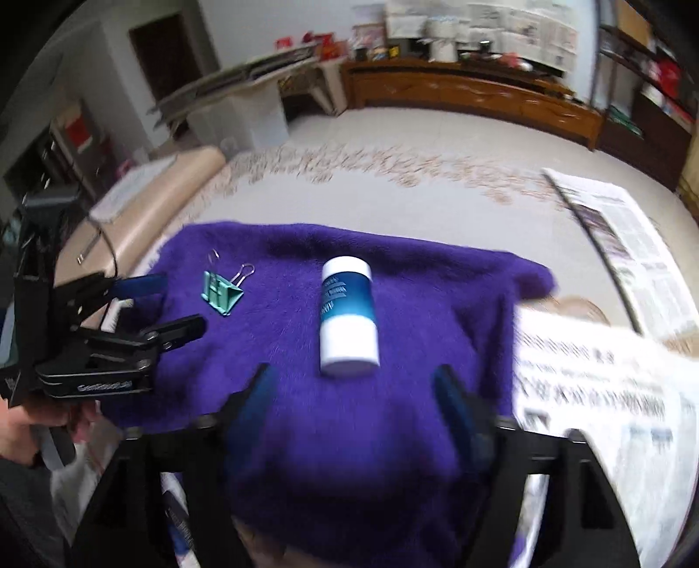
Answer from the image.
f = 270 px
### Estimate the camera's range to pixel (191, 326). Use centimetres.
16.1

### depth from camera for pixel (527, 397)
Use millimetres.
145

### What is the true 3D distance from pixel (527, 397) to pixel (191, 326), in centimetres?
23.5

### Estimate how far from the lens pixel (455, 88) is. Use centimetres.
124.9

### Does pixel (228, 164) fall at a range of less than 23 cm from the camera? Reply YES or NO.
NO

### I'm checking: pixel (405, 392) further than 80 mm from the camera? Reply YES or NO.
YES

